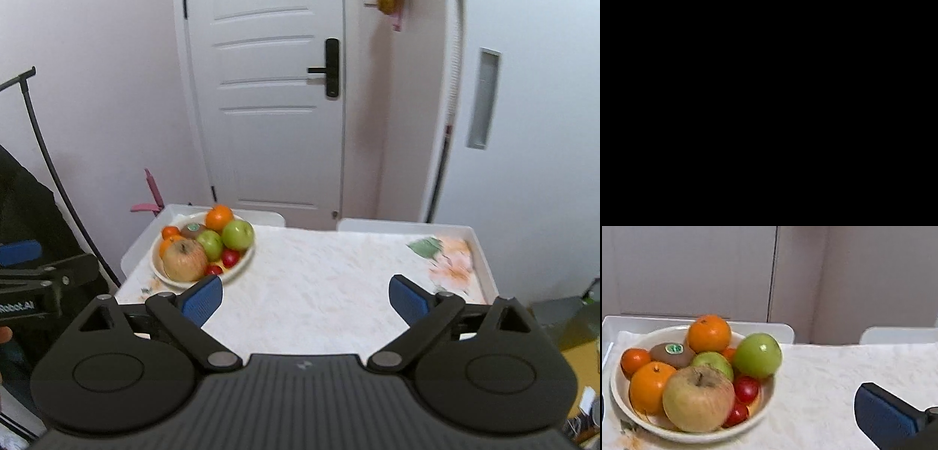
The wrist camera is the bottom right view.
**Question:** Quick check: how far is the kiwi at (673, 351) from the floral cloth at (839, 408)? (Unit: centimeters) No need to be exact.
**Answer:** Close to 22 cm.

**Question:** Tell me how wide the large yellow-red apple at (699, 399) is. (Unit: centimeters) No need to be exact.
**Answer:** It's about 7 cm across.

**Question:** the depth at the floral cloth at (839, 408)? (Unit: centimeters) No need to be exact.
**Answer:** That's 45 cm.

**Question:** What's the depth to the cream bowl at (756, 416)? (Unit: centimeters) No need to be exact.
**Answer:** Approximately 40 cm.

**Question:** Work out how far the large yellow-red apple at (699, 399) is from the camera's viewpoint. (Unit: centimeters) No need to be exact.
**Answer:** It's 36 cm away.

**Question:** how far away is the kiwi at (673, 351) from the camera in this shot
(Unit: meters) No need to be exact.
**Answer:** Approximately 0.47 m.

